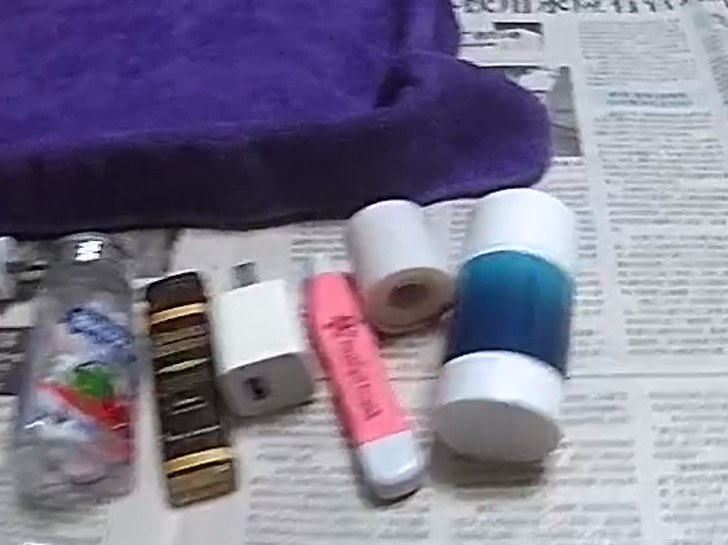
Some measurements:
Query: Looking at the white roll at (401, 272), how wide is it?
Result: 2.7 cm
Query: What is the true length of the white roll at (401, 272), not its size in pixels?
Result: 4.1 cm
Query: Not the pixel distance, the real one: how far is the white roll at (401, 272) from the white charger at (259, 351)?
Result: 4.8 cm
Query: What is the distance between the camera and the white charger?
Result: 23.0 cm
